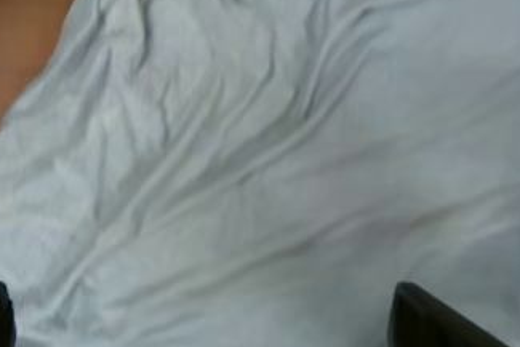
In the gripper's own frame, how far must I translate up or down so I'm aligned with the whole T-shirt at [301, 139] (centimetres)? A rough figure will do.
12 down
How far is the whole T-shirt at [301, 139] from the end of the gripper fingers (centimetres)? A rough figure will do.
34
